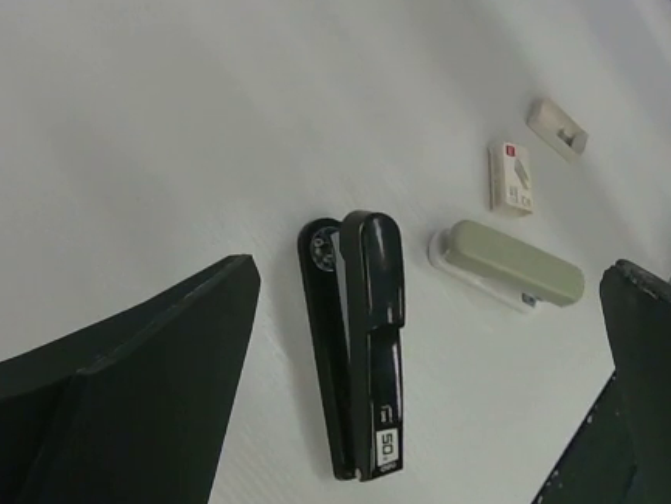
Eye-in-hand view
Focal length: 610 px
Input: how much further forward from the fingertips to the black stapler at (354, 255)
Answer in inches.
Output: about 4.1 inches
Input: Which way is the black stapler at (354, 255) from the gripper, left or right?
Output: left
